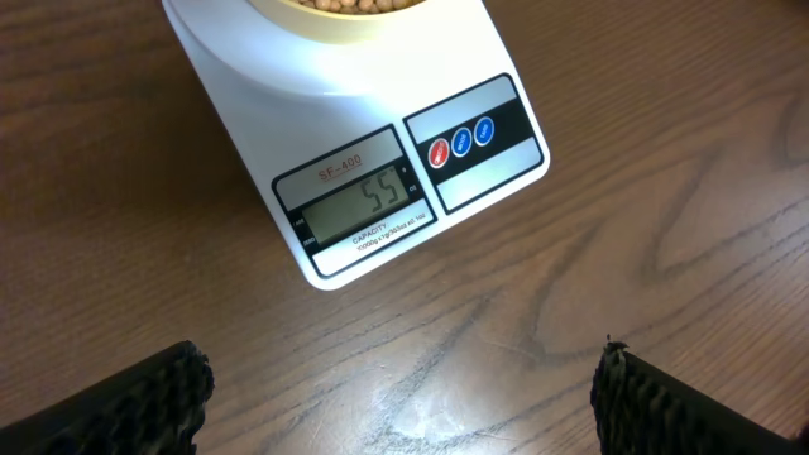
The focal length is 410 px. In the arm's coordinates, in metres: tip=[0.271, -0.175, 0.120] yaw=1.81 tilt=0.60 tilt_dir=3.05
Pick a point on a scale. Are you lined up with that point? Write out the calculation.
Scale: at (378, 114)
Spot straight below the gripper: (353, 315)
Gap right in the image: about 0.007 m
Gap up in the image: about 0.102 m
Image right, in the arm's axes = (cos(yaw), sin(yaw)) = (cos(1.81), sin(1.81)) = (-0.237, 0.972)
Image up, in the arm's axes = (-sin(yaw), cos(yaw)) = (-0.972, -0.237)
Move = gap right * image right + gap up * image up = 0.007 * (-0.237, 0.972) + 0.102 * (-0.972, -0.237) = (-0.101, -0.017) m
Goal = tip + move = (0.271, -0.175) + (-0.101, -0.017) = (0.170, -0.192) m
Distance to move = sqrt((-0.101)^2 + (-0.017)^2) = 0.102 m
Lined up (within 0.02 m)? 0.102 >= 0.02, so no
